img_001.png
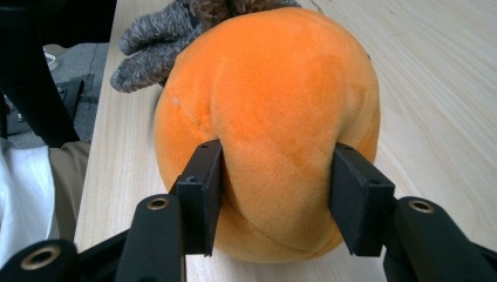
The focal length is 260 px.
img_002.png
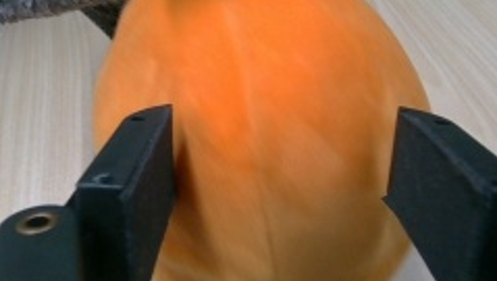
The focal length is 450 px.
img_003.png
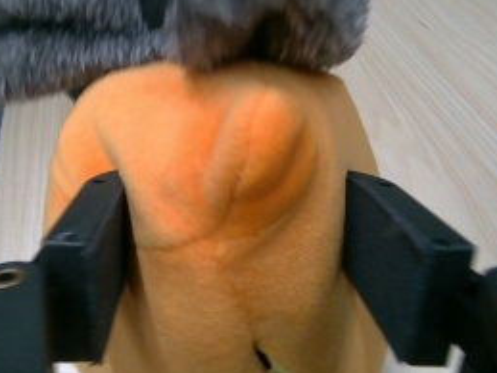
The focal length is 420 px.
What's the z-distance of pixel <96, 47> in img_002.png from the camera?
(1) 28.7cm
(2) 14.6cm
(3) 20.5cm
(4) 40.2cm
(1) 28.7cm
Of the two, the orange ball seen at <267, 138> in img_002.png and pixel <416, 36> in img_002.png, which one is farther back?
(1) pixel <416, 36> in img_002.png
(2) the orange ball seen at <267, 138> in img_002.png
(1) pixel <416, 36> in img_002.png
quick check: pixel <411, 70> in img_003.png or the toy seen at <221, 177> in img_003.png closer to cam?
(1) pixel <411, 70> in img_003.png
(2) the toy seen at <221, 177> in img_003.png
(2) the toy seen at <221, 177> in img_003.png
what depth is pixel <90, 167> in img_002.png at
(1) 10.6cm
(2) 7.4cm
(2) 7.4cm
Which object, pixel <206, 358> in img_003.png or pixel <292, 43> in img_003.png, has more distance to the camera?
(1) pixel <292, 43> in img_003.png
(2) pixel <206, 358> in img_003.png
(1) pixel <292, 43> in img_003.png
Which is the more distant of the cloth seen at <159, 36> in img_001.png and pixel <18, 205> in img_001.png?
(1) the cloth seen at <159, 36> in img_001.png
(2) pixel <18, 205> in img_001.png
(2) pixel <18, 205> in img_001.png
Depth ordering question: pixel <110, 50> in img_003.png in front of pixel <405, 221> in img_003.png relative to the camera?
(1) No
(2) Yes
(1) No
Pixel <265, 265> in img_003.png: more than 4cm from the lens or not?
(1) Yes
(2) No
(1) Yes
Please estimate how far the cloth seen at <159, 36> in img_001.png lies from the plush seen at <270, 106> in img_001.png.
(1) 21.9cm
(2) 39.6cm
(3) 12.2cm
(3) 12.2cm
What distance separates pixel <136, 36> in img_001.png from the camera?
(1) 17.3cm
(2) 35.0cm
(1) 17.3cm
